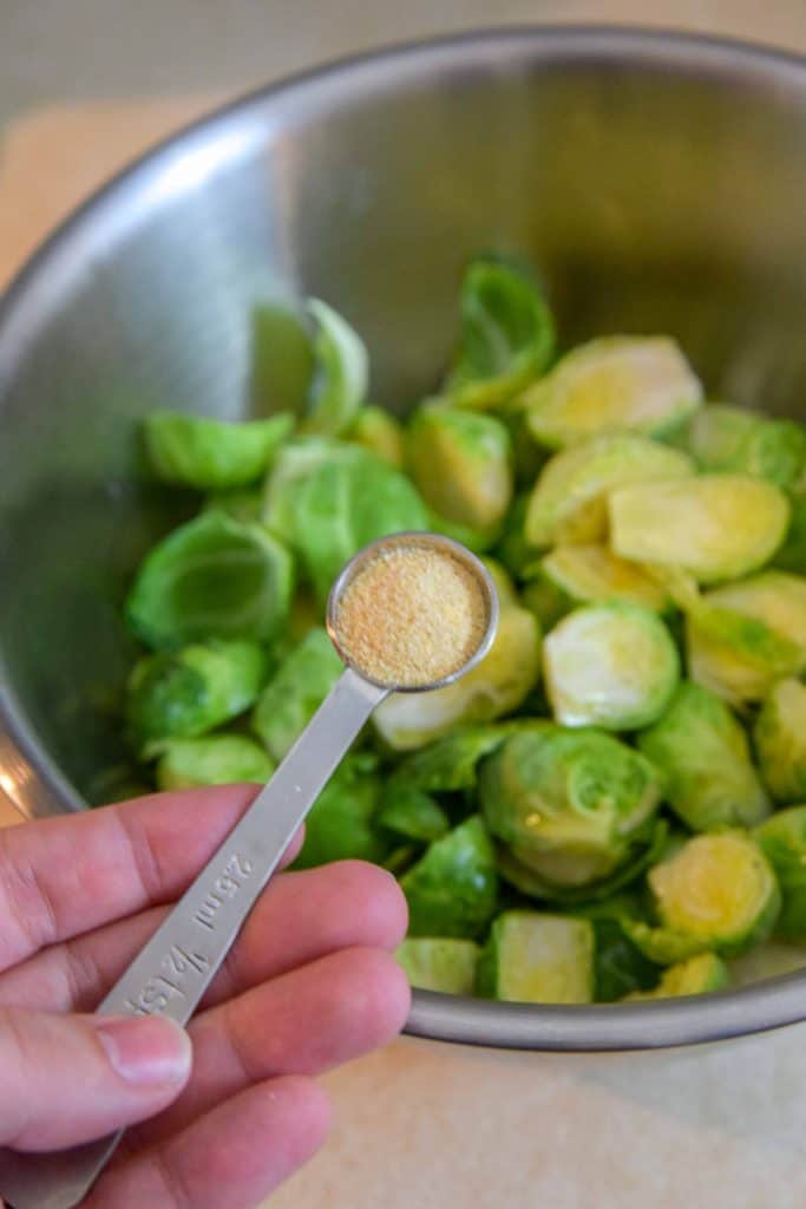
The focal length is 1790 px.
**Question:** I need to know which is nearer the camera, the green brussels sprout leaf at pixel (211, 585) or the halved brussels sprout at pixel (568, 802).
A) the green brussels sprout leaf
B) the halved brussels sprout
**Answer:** B

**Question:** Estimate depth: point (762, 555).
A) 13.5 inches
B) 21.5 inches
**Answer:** A

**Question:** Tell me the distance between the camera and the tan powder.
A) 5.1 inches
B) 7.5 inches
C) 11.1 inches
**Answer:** C

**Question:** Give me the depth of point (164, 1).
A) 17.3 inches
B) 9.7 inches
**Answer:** A

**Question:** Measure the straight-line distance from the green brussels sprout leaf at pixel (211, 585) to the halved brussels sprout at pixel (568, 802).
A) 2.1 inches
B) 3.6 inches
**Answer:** B

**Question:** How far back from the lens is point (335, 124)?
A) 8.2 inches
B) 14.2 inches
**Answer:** B

